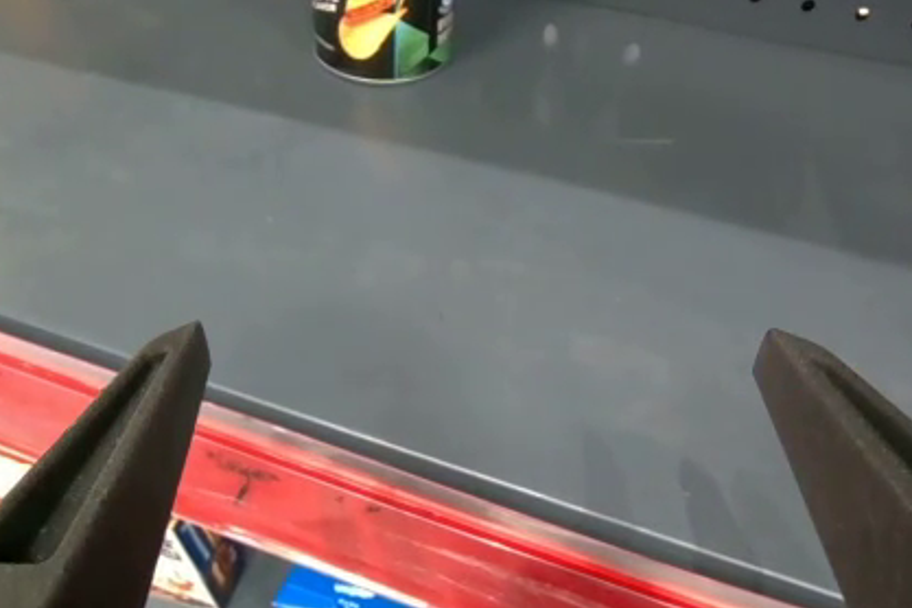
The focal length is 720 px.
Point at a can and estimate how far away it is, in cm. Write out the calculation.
Pixel: (383, 18)
Edges: (316, 30), (451, 30)
Span in the image = 451 − 316 = 135 px
True span ≈ 6.2 cm
Depth = focal length × true span / span in the image = 720 × 6.2 / 135 = 33.1 cm
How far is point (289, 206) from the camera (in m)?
0.27
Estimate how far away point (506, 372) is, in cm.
22.4
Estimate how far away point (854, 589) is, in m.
0.09
